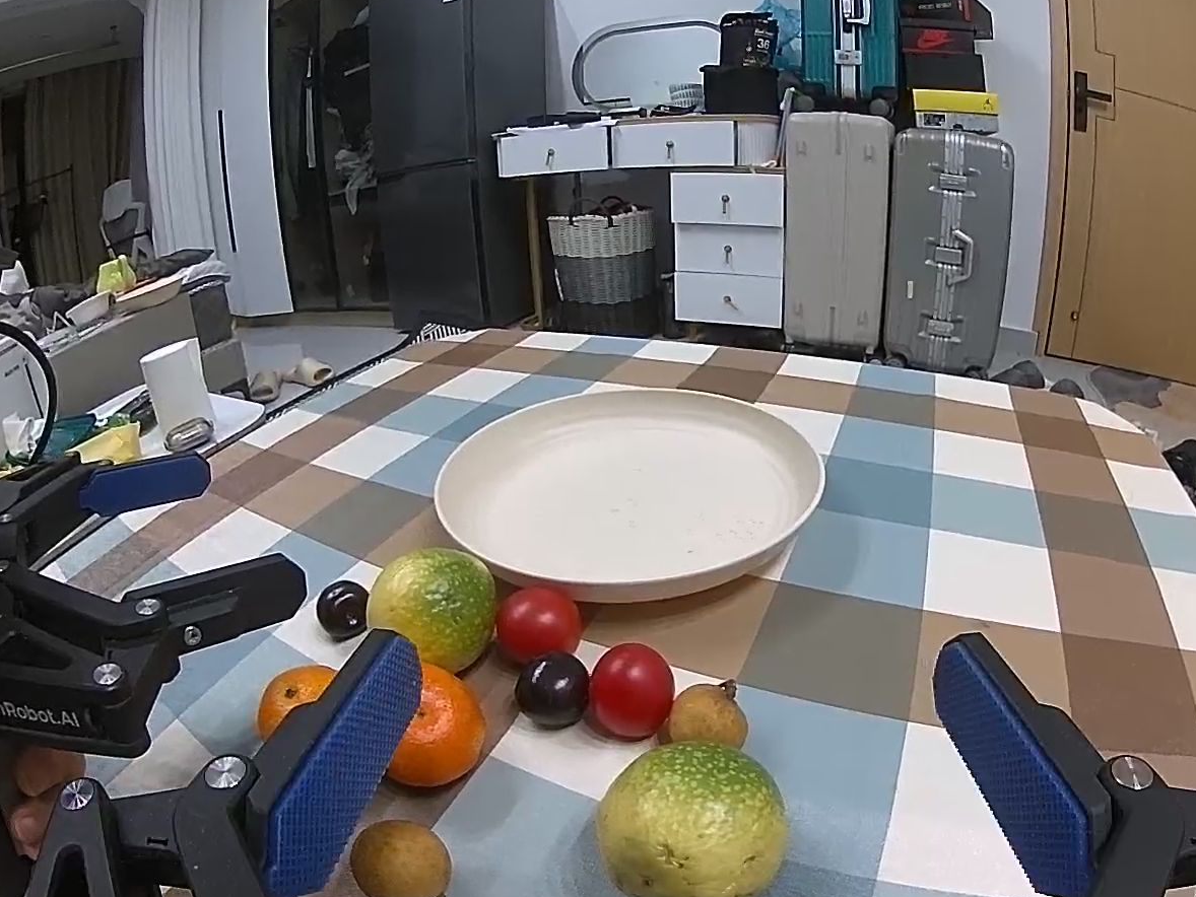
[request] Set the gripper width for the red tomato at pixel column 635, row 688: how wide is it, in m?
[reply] Approximately 0.027m
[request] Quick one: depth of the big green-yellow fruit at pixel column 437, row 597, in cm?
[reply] Approximately 20.3cm
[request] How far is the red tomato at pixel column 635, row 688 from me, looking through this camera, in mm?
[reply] Approximately 188mm
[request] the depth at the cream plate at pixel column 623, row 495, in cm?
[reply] Approximately 33.4cm
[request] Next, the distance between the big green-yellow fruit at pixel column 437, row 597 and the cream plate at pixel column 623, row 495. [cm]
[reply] Approximately 14.5cm
